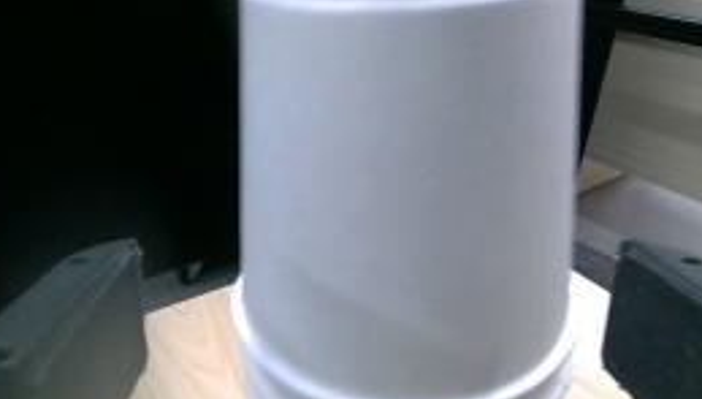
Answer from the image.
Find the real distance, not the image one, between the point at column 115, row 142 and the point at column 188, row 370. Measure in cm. Approximately 79.8cm.
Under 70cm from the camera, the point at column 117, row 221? No.
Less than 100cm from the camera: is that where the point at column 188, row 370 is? Yes.
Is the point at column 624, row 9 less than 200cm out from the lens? Yes.
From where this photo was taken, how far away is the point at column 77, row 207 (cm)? Approximately 117.8cm.
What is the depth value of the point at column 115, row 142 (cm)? Approximately 115.8cm.
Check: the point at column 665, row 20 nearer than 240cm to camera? Yes.
